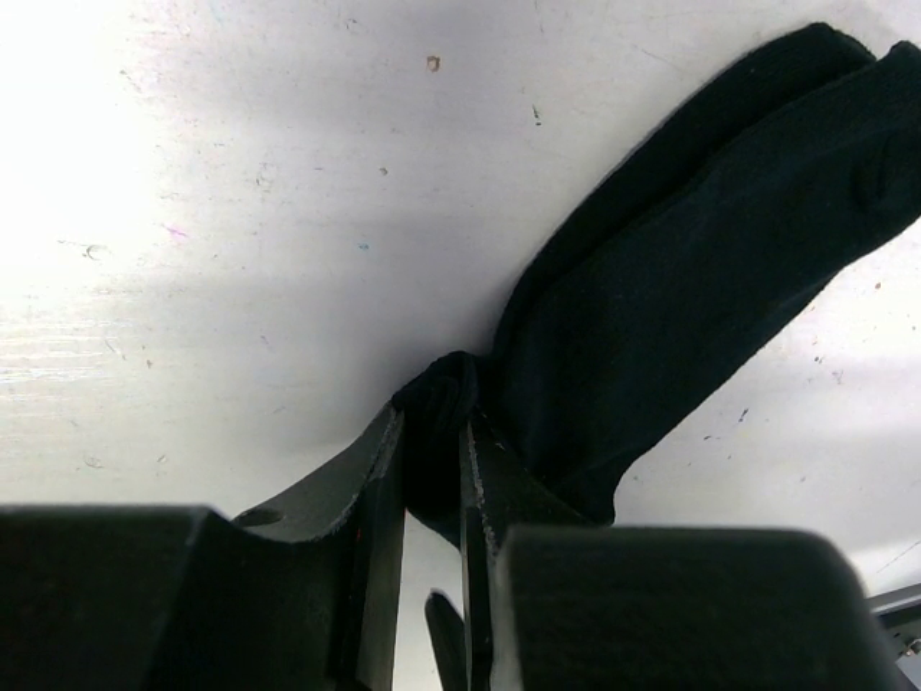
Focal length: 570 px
**Tell me whether the plain black fabric sock at pixel (638, 334) is left or right of the end effector.**
right

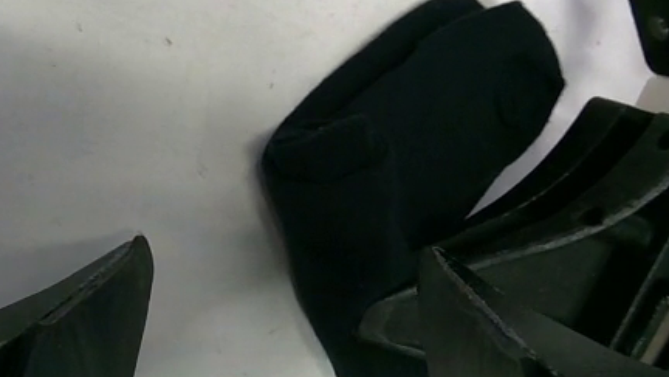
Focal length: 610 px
**Tell me whether the plain black fabric sock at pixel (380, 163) is left or right of the end effector.**
right

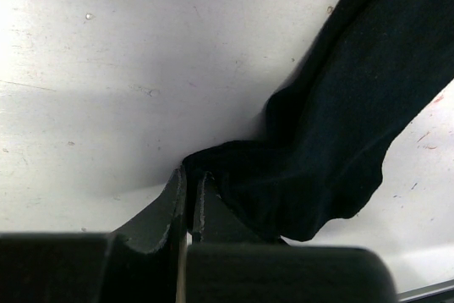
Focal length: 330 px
**Tell me whether the fabric at pixel (401, 33) is left or right of the end effector.**
right

